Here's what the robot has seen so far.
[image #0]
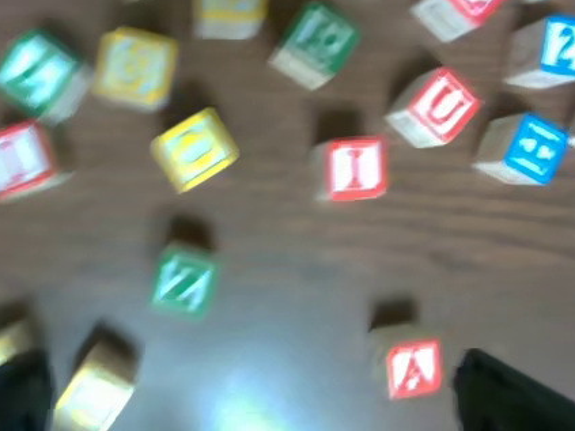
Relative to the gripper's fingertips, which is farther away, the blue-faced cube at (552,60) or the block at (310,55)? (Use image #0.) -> the blue-faced cube
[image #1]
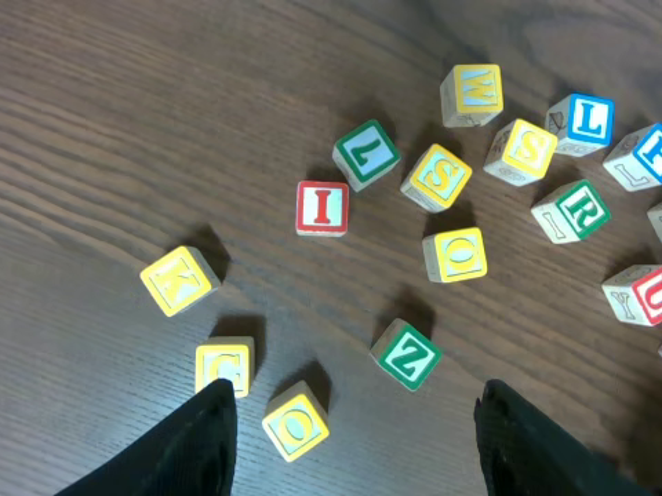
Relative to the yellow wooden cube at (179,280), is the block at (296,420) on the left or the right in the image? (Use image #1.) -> right
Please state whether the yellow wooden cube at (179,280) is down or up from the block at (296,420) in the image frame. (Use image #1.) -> up
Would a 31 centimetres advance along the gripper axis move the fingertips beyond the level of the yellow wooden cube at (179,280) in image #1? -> yes
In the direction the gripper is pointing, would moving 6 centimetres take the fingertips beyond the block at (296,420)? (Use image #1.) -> no
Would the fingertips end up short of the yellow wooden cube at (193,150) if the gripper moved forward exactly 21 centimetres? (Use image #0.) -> no
